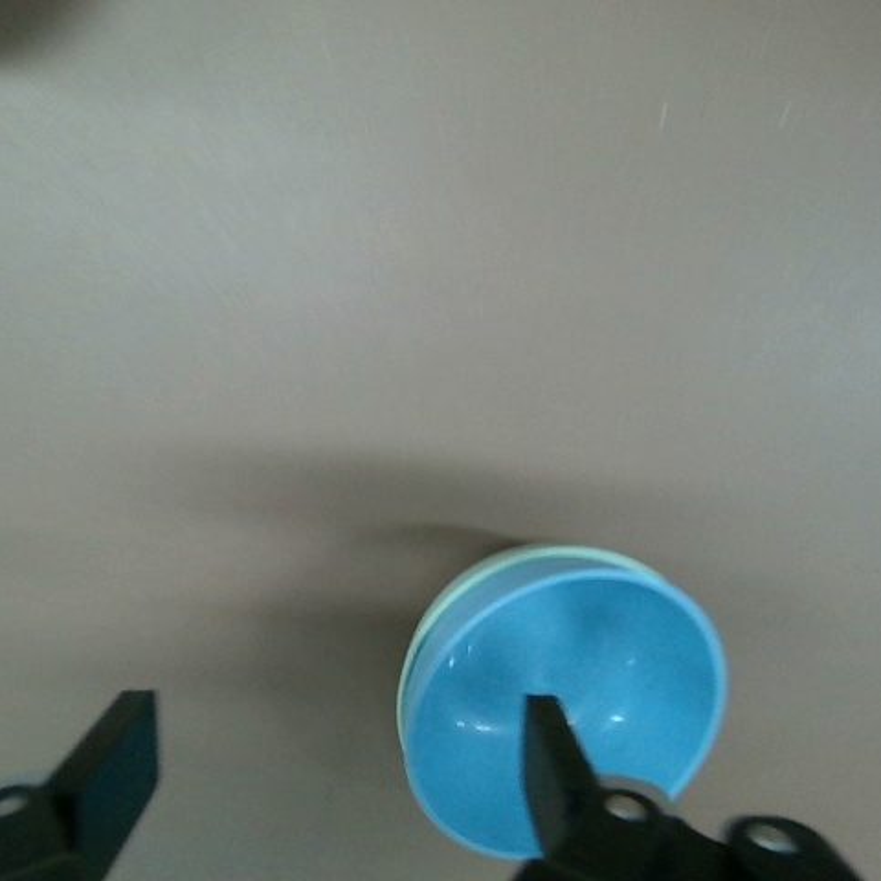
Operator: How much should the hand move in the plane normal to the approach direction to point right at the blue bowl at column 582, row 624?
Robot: Right: 4.0 in, down: 1.3 in.
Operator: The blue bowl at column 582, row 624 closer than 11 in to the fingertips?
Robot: Yes.
